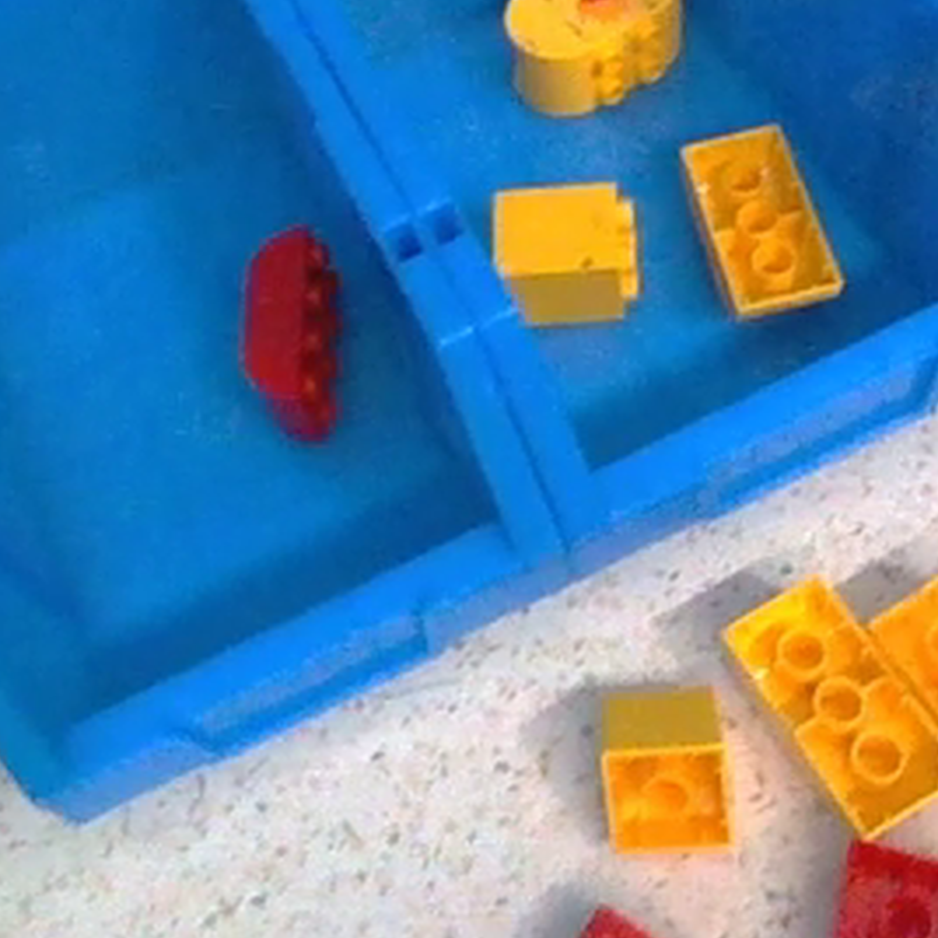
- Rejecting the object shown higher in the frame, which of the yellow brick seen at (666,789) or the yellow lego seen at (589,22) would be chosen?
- The yellow brick.
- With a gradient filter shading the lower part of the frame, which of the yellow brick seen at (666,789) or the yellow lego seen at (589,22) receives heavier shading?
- The yellow brick.
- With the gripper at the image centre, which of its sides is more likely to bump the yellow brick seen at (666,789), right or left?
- Right.
